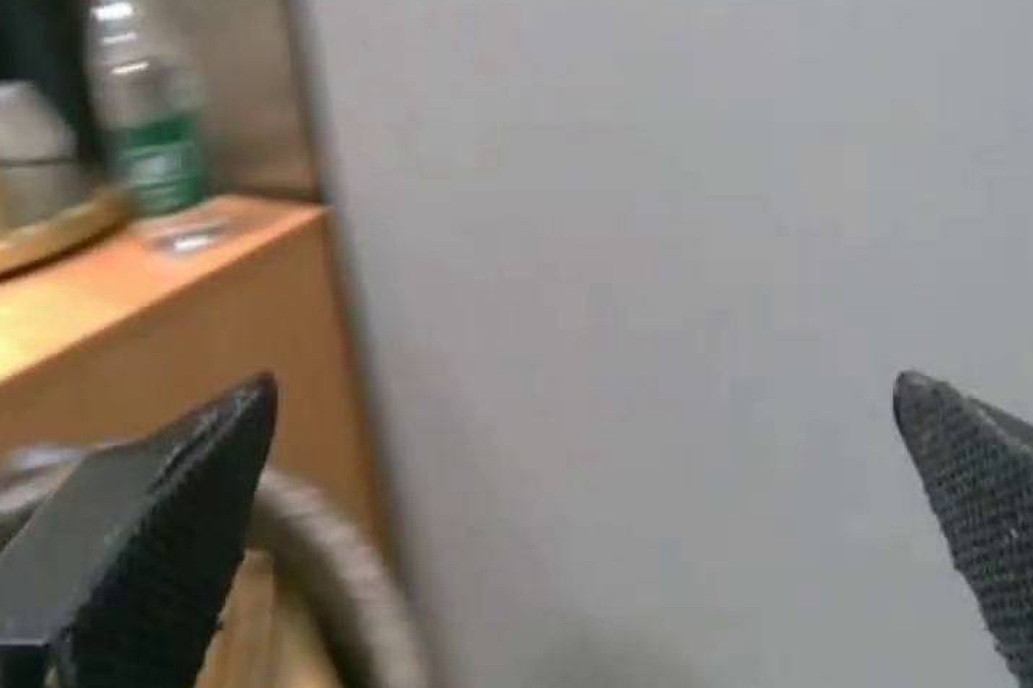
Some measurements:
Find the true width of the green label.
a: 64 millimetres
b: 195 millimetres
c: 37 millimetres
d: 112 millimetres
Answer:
a
